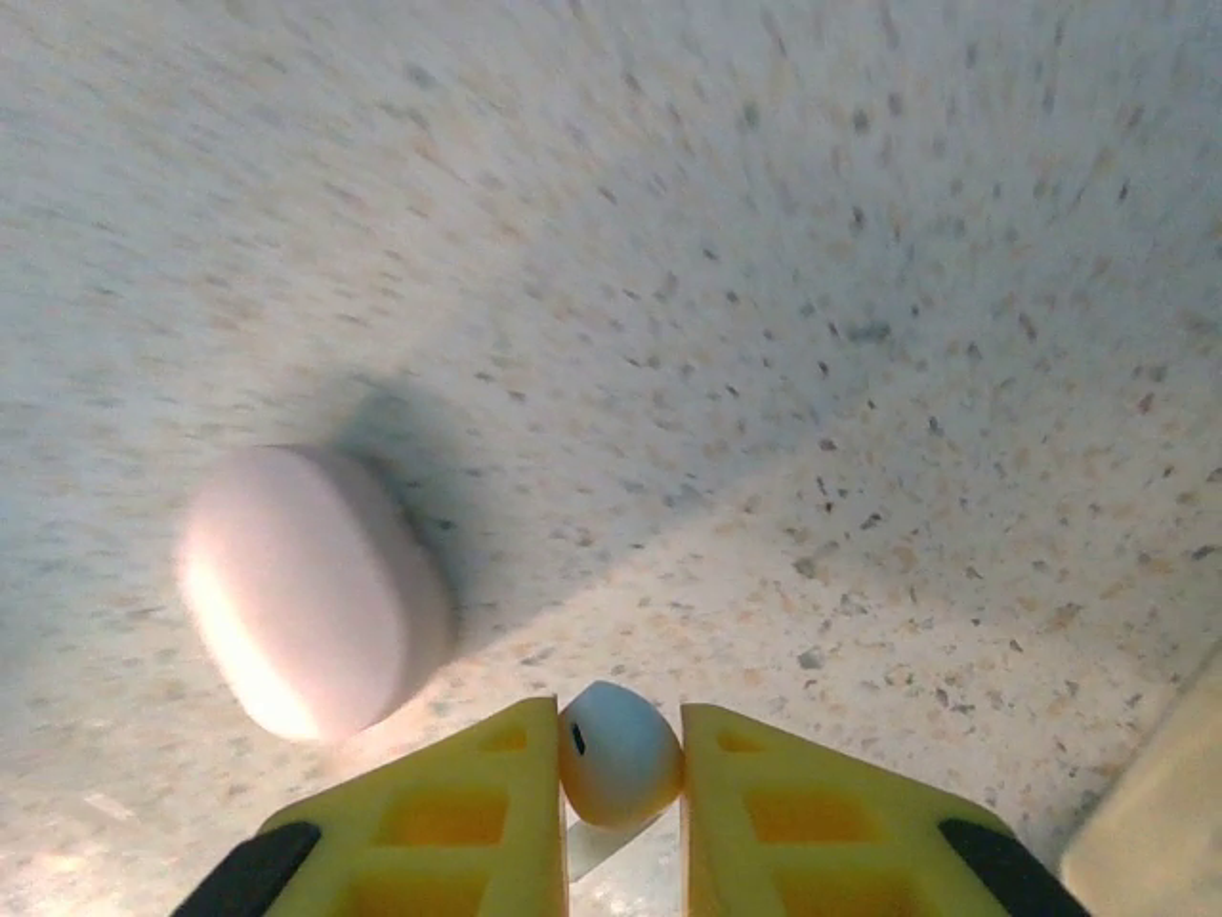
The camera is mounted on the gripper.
> Judging by the image, how wide do you think the closed pink case is, in cm?
Roughly 4.5 cm
> Where along the depth axis is the closed pink case, counting from the camera, in cm?
Roughly 13.7 cm
